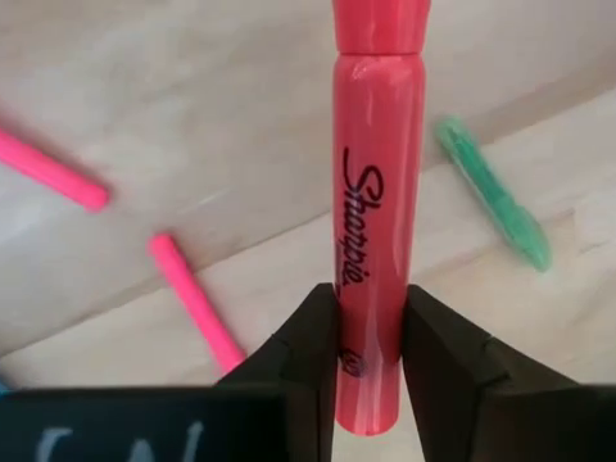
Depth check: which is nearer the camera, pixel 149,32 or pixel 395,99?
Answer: Pixel 395,99
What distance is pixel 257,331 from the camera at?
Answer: Approximately 200 millimeters
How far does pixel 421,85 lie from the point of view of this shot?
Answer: Approximately 74 millimeters
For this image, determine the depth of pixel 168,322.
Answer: Approximately 196 millimeters
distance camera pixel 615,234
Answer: Approximately 195 millimeters
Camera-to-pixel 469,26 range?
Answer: Approximately 149 millimeters
